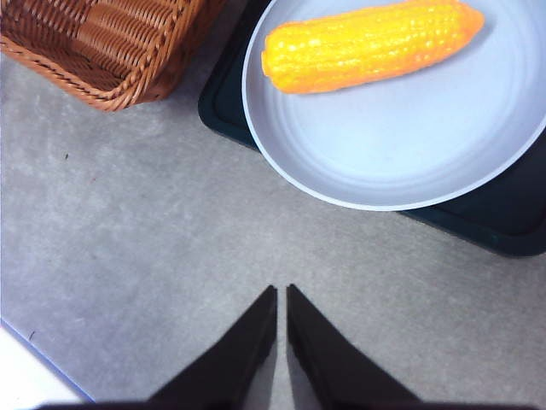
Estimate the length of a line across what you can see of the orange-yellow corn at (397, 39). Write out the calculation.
Real span ≈ 13.9 cm
Endpoints: (262, 65), (483, 24)
Span in the image = √((483 − 262)² + (65 − 24)²) = 225 px
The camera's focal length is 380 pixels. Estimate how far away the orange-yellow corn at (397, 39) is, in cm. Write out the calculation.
Depth = focal length × real span / span in the image = 380 × 13.9 / 225 = 23.5 cm
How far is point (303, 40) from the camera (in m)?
0.245
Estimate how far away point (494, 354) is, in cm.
22.0
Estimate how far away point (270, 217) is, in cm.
28.2
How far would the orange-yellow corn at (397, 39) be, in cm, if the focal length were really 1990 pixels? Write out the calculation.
Depth = focal length × real span / span in the image = 1990 × 13.9 / 225 = 122.9 cm
